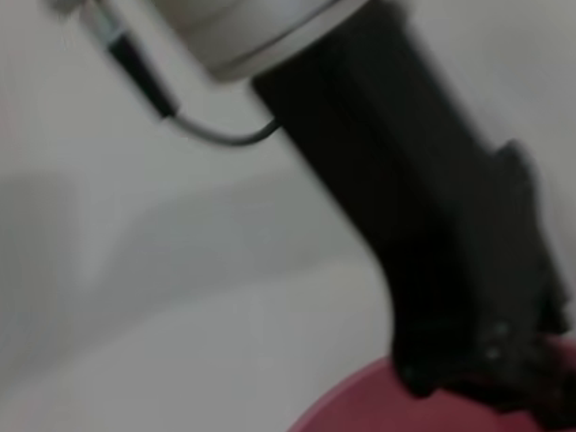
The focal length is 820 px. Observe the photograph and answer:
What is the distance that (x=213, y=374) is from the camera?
355 millimetres

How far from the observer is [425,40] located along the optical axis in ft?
1.460

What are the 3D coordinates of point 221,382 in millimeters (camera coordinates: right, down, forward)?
(-28, 70, 352)

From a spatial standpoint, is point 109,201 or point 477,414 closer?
point 477,414

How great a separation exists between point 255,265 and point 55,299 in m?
0.093

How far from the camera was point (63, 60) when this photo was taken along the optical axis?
473 mm

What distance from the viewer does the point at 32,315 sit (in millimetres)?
383

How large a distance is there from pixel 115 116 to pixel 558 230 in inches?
9.24

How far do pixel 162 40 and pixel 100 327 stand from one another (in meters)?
0.180

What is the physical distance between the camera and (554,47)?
43.0 centimetres

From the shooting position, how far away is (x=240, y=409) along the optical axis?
0.345 metres

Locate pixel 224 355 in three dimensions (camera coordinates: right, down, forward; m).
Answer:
(-0.028, 0.060, 0.359)

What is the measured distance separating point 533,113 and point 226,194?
0.158m

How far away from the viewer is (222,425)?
342 millimetres

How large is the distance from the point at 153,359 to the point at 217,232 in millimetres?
67

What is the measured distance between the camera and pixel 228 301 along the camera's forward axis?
1.224 feet

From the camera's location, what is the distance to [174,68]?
45.9cm

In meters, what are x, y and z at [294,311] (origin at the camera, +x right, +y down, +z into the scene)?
(0.003, 0.042, 0.366)

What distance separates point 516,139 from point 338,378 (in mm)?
150
